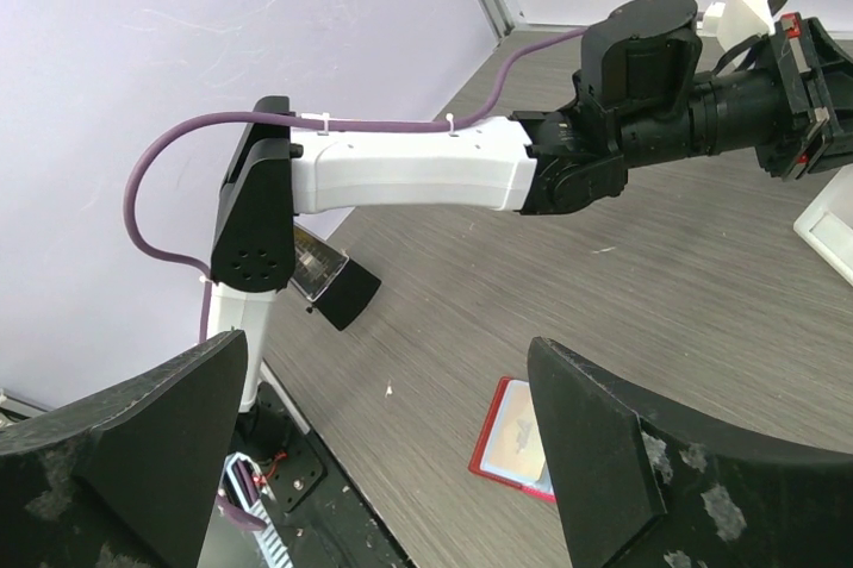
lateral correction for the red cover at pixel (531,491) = Right.
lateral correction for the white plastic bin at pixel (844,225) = Right.
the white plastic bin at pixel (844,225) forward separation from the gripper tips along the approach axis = 21 centimeters.
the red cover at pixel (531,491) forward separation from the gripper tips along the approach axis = 7 centimeters.
